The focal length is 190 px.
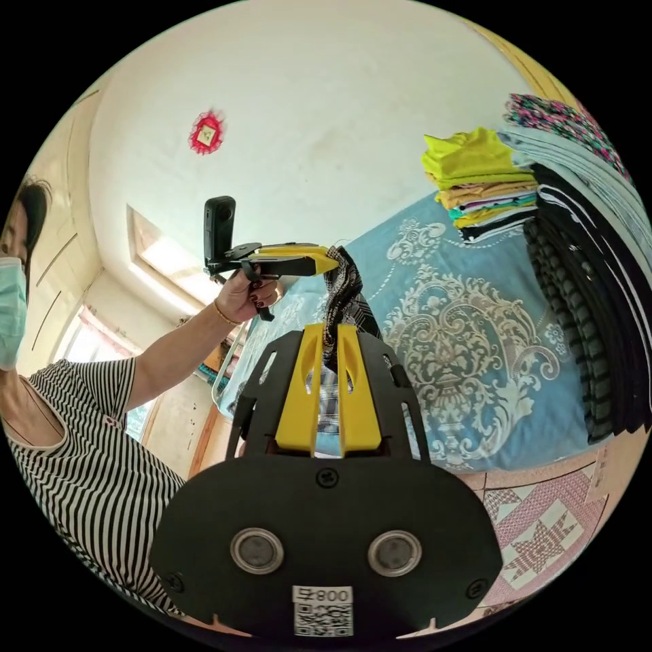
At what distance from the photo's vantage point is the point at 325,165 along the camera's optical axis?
825mm

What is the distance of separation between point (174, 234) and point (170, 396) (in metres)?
2.888

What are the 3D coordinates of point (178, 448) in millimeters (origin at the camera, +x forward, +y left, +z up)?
(2522, 2817, -2183)

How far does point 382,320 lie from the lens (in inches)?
23.60

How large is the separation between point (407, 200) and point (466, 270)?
2.429 feet

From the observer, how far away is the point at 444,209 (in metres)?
0.645

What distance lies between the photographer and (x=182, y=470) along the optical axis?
2414 millimetres

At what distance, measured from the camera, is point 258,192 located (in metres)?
1.011

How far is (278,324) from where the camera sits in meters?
1.306

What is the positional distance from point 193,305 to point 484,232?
3.194m

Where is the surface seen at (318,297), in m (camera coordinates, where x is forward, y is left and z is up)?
(1.069, 0.058, 0.193)

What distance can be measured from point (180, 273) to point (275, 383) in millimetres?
2794

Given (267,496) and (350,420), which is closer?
(267,496)

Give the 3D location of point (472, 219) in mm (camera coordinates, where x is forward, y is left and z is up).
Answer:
(435, -449, 351)

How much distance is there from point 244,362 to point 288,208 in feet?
3.862

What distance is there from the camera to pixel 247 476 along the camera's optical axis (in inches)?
1.69

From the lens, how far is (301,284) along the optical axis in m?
1.433

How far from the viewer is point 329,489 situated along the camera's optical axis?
0.042m

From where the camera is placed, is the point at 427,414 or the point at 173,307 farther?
the point at 173,307

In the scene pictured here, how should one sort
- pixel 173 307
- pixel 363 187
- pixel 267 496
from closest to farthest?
pixel 267 496
pixel 363 187
pixel 173 307

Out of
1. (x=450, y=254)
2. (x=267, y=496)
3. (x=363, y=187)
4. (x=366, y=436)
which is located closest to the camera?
(x=267, y=496)

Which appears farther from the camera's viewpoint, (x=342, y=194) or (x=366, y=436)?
(x=342, y=194)

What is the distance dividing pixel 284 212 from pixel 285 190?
6.15 inches
